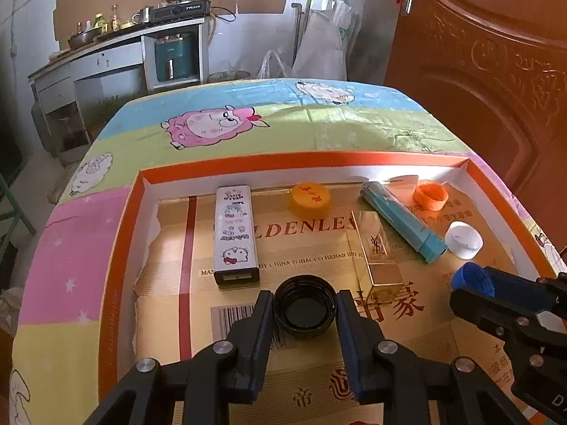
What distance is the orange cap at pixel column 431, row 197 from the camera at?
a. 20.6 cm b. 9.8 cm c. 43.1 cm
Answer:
a.
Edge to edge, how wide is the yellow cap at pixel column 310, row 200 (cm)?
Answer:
2.9 cm.
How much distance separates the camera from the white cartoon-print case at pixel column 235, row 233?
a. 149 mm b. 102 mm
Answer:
a.
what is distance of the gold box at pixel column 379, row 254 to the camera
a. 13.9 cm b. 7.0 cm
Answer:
a.
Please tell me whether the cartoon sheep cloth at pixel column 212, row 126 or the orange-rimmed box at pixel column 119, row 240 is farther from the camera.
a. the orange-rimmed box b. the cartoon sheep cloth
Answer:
b.
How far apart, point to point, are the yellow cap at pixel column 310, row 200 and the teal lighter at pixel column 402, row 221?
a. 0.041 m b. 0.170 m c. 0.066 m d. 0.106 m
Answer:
c.
